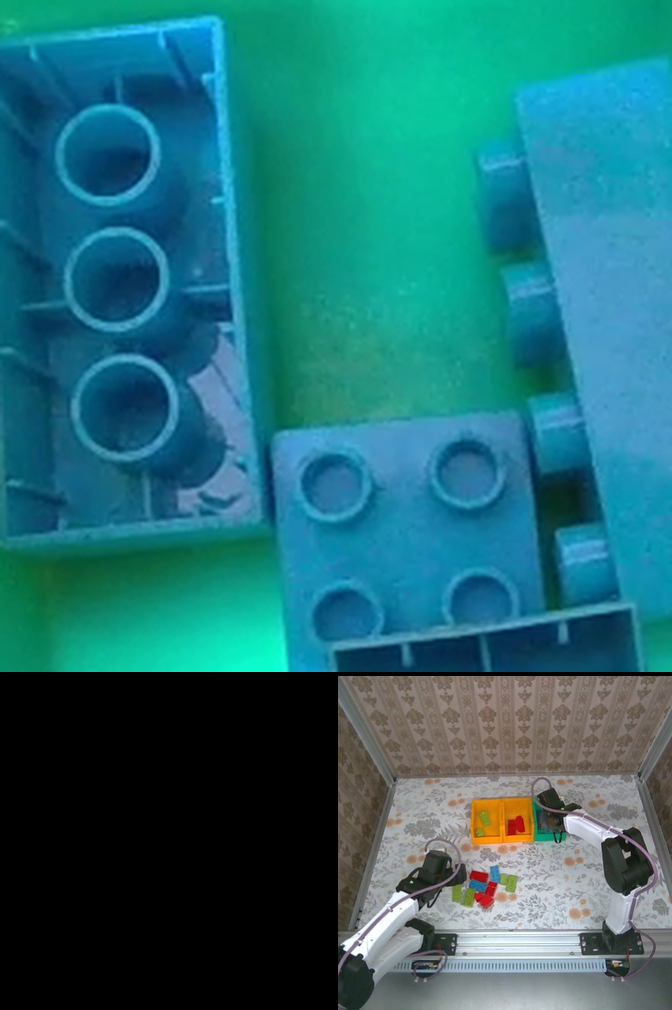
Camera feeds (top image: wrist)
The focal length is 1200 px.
How far would I have to move to get from point <419, 103> to point <636, 388> in a straight line?
Options: 0.104 m | 0.033 m | 0.059 m | 0.019 m
Answer: 0.059 m
which of point <636, 388> and point <203, 560> does the camera see from farther away
Options: point <203, 560> | point <636, 388>
Answer: point <203, 560>
Which lies at a shorter distance from the camera: point <529, 203> or point <419, 103>?
Options: point <419, 103> | point <529, 203>
Answer: point <529, 203>
What's the depth of point <213, 483> in this frame?
Options: 0.238 m | 0.098 m | 0.152 m
Answer: 0.152 m
Point <434, 274> is it farther from camera than point <609, 476>?
Options: No | Yes
Answer: Yes
What's the length of the vector from point <213, 483> to point <609, 476>?
Options: 0.100 m | 0.199 m | 0.050 m
Answer: 0.050 m
